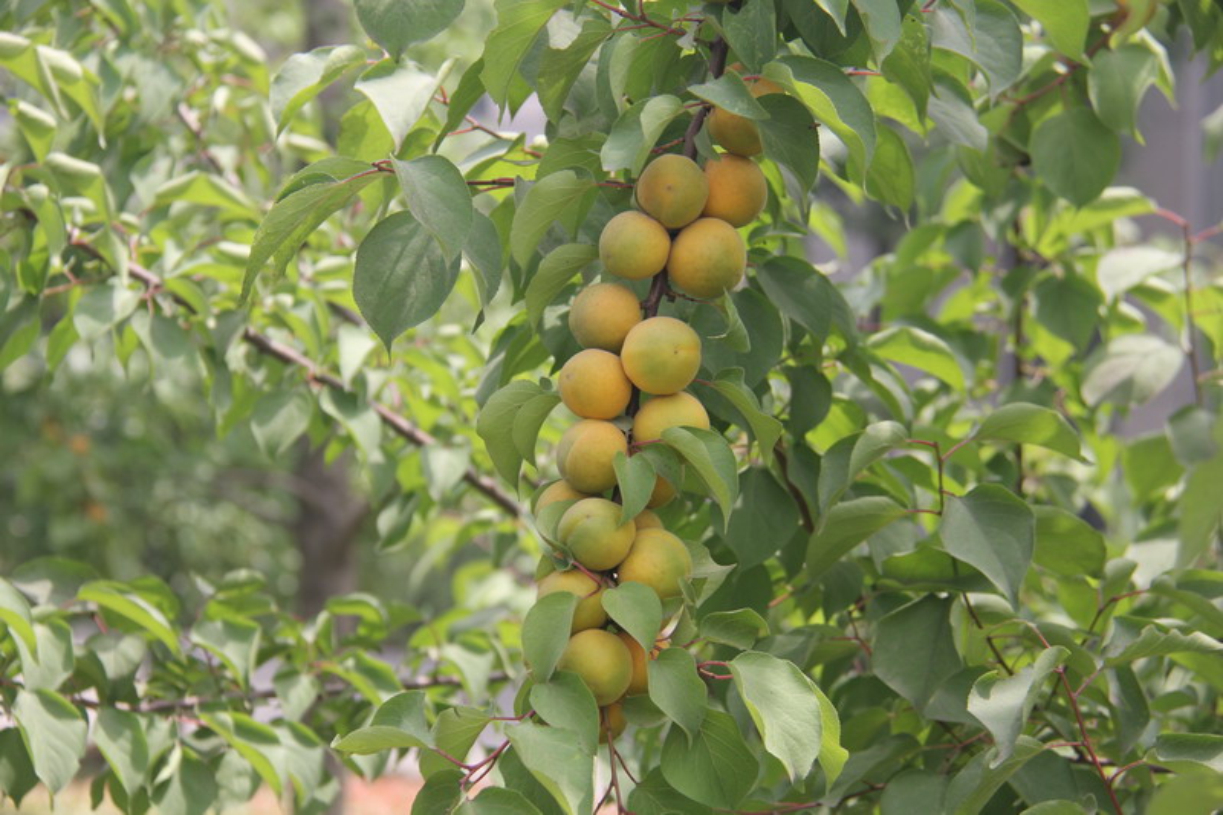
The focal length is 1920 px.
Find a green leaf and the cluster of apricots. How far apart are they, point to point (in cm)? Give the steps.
Green leaf: pixel (401, 275), depth ≈ 100.1 cm
Cluster of apricots: pixel (659, 378), depth ≈ 96.6 cm
Difference across the image ≈ 14.4 cm
Depth difference = 100.1 − 96.6 = 3.5 cm
Total distance = √(difference across the image² + depth difference²) = √(14.4² + 3.5²) = 14.8 cm
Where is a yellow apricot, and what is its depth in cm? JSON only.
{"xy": [707, 259], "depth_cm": 98.9}
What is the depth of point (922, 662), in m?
1.143
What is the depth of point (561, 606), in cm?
92.5
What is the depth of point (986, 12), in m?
1.125
